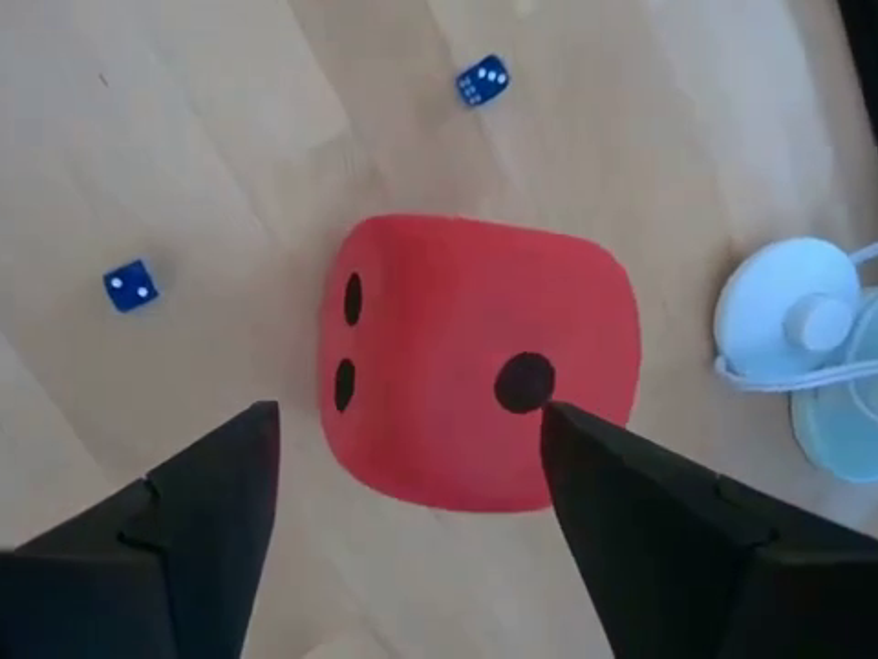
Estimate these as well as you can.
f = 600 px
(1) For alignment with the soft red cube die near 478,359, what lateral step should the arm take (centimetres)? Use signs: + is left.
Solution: -2.0
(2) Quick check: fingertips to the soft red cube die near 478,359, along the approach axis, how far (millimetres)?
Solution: 48
